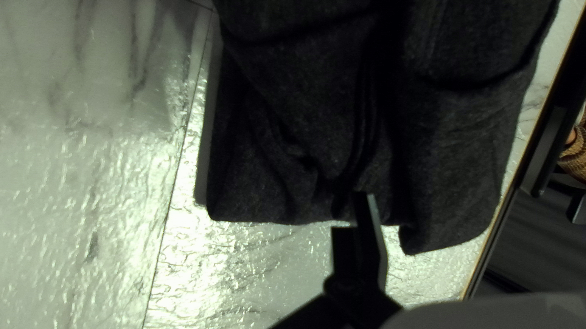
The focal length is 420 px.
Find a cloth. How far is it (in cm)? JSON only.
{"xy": [373, 87], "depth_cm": 17.0}
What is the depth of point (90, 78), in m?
0.153
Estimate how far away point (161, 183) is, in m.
0.185
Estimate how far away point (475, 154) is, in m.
0.201
